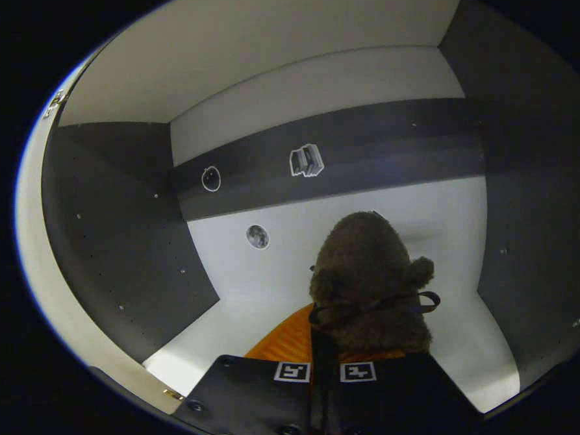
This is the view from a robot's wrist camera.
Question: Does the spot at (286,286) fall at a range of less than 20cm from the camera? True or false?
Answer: false

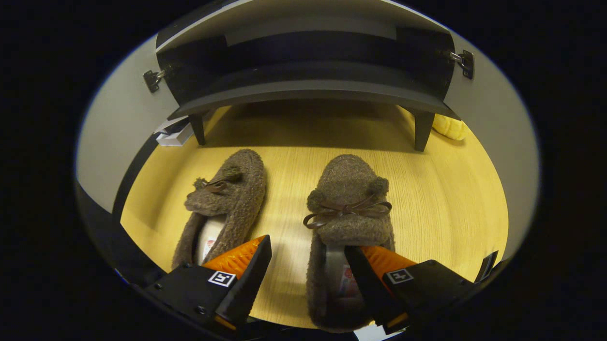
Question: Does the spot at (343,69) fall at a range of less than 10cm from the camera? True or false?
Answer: false

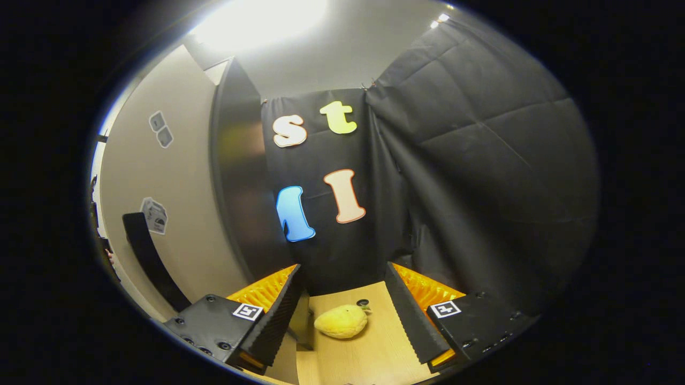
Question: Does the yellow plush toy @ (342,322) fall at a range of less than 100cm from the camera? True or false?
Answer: true

